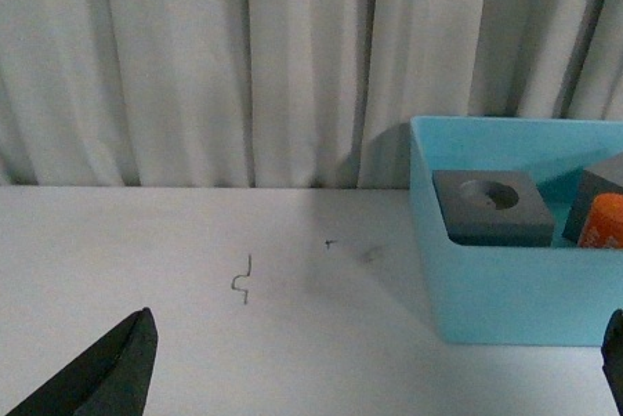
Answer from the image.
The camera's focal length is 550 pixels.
Operator question: is the square-recess cube at pixel x=489, y=206 to the gripper's left in this view? True or false? false
How far must you still advance to be level with the square-recess cube at pixel x=489, y=206 in metres? Tell me briefly. Something like 0.336 m.
